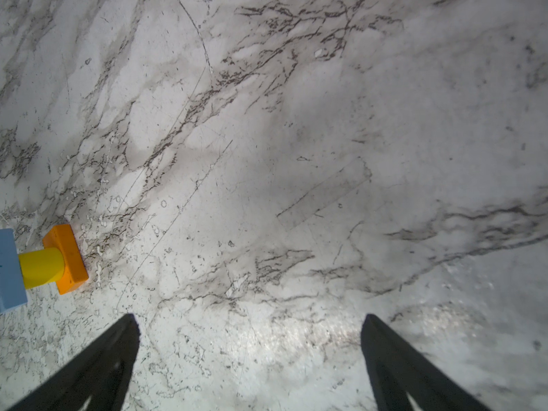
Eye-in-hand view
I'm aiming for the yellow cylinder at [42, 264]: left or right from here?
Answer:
Confirmed: left.
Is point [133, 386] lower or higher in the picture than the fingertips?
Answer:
Point [133, 386] is lower in the picture.
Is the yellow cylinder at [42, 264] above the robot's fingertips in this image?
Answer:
Yes.
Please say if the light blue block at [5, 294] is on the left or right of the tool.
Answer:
Easy: left.
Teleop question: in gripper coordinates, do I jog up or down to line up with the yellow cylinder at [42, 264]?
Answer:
In the end effector's frame, pointing straight at the yellow cylinder at [42, 264] requires the gripper to move down.
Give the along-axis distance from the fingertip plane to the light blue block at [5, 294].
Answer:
About 66 millimetres.
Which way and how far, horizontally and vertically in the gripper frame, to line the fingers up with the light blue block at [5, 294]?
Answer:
Go 187 millimetres to the left and 55 millimetres down.
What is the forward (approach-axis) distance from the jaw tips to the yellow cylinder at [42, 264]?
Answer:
Still 96 millimetres.
